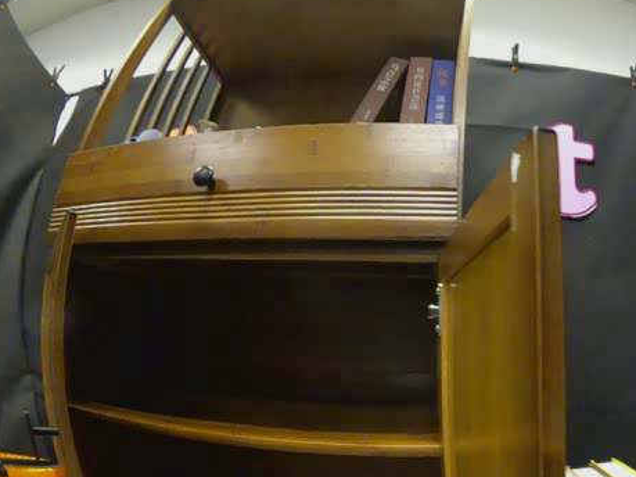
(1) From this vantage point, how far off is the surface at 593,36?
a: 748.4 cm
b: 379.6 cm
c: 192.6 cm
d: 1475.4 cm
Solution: c
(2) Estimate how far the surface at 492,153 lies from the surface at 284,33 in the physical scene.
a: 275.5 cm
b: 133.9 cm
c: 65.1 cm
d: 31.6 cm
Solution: c
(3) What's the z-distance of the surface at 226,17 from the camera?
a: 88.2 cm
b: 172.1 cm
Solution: a
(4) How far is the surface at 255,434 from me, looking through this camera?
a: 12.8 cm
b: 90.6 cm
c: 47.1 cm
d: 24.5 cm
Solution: c
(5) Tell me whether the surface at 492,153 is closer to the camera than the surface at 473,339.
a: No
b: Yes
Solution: a
